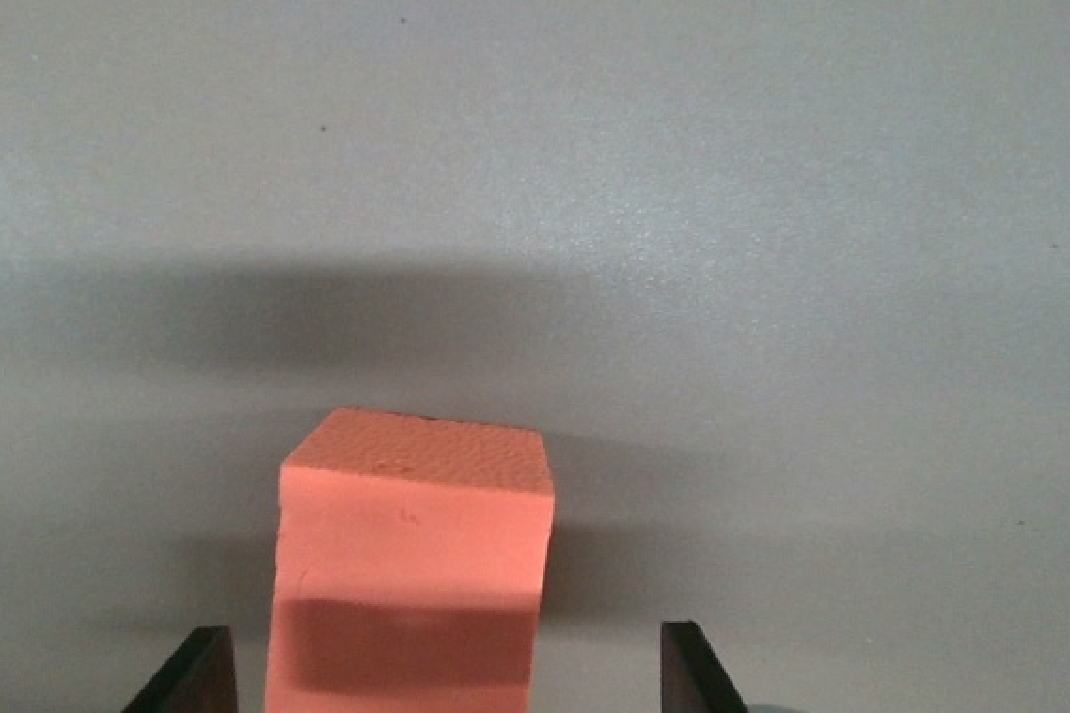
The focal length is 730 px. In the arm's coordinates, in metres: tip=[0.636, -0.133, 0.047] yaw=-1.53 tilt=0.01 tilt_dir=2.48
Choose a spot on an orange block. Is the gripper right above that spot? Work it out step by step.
Orange block: at (414, 525)
Spot straight below the gripper: (448, 632)
Offset right in the picture ~ -0.006 m
Offset up in the picture ~ 0.027 m
Picture right, in the arm's axes = (cos(yaw), sin(yaw)) = (cos(-1.53), sin(-1.53)) = (0.041, -0.999)
Picture up, in the arm's axes = (-sin(yaw), cos(yaw)) = (0.999, 0.041)
Move = offset right * picture right + offset up * picture up = -0.006 * (0.041, -0.999) + 0.027 * (0.999, 0.041) = (0.027, 0.007) m
Target = tip + move = (0.636, -0.133) + (0.027, 0.007) = (0.663, -0.126) m
Distance to move = sqrt(0.027**2 + 0.007**2) = 0.028 m
Lined up (within 0.02 m)? 0.028 >= 0.02, so no
